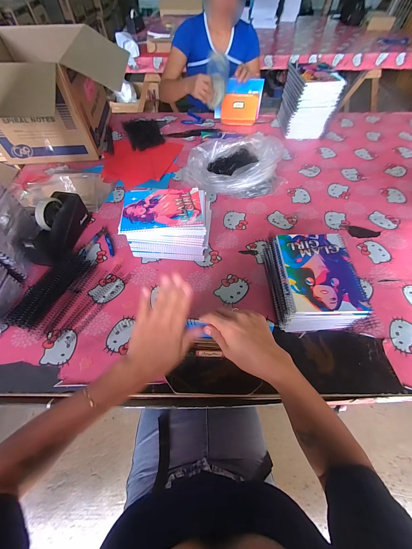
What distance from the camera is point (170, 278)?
1.162 ft

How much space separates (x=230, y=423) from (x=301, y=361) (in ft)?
0.856

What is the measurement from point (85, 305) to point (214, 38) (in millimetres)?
1303

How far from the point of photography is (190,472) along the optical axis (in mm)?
435

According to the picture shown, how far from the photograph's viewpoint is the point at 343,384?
1.530ft

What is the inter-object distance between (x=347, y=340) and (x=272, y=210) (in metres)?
0.438

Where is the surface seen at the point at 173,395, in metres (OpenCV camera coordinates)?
(-0.064, 0.237, 0.449)

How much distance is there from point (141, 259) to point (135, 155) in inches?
20.90

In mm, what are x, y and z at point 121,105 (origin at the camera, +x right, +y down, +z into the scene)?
(-817, -1632, 2213)

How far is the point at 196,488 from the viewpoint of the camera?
1.343ft

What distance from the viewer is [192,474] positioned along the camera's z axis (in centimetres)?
42.8

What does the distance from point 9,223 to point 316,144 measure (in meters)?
1.132

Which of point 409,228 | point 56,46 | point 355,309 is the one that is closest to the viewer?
point 355,309

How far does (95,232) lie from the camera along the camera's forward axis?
28.07 inches

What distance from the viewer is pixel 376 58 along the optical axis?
1.751 metres

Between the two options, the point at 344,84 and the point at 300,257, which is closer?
the point at 300,257

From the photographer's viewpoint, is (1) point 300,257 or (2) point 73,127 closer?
(1) point 300,257

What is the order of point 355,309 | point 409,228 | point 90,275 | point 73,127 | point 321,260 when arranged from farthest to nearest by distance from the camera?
point 73,127 > point 409,228 > point 90,275 > point 321,260 > point 355,309

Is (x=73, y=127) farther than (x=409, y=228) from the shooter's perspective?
Yes

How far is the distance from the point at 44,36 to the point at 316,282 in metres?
1.566

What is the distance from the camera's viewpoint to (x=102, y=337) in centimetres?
52.2

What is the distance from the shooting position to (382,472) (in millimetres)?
1113

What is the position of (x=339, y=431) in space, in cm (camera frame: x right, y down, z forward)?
(19.3, 22.8, 33.1)
